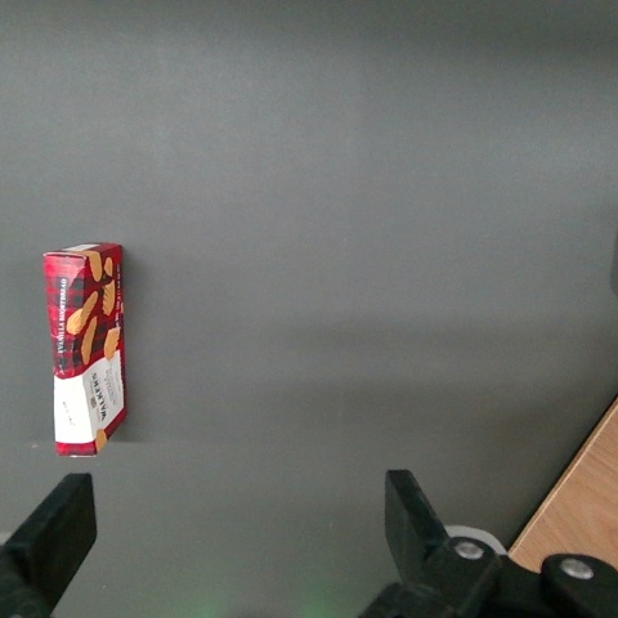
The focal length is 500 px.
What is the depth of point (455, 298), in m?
0.55
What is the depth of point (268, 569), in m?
0.64
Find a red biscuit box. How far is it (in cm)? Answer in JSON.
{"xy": [84, 295], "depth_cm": 45.4}
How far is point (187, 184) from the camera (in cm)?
52.0
